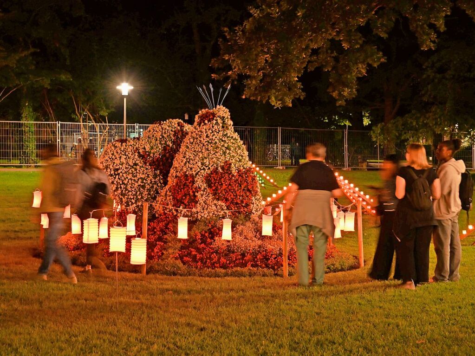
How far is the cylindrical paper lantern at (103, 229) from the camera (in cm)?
1039.8
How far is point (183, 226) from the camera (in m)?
10.336
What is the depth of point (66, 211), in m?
12.488
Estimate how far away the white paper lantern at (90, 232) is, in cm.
948.4
